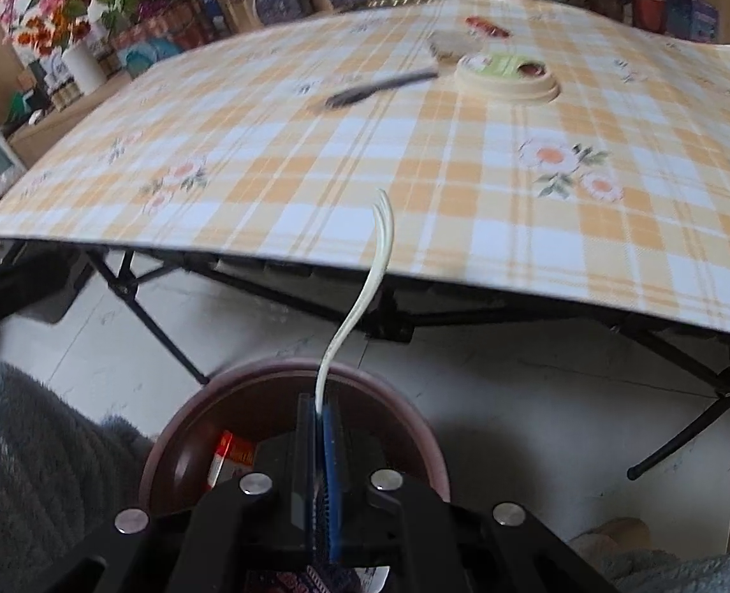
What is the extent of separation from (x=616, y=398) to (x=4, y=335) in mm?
1806

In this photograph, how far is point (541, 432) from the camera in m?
0.58

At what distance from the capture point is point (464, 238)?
18.3 cm

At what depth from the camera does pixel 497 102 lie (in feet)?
0.86

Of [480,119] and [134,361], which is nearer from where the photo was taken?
[480,119]

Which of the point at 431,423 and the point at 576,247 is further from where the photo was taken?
the point at 431,423

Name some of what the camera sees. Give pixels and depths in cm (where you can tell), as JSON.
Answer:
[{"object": "white plastic fork", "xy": [365, 296]}, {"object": "brown bin", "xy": [180, 443], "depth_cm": 31.9}]

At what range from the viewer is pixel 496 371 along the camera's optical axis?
2.175 feet

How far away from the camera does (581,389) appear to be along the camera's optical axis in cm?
60.7

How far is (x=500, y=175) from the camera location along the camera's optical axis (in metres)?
0.21

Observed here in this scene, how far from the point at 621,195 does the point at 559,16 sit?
1.534ft

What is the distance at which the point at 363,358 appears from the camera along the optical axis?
724 millimetres

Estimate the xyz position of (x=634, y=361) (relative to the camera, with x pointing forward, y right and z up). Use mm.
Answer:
(612, 517, -115)

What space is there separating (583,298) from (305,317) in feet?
2.27

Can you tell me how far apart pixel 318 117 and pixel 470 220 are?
17.0 centimetres

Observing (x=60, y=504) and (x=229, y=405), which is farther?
(x=229, y=405)

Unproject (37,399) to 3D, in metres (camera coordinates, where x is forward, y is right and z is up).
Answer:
(0.244, -0.281, -0.089)

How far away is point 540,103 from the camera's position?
0.839ft
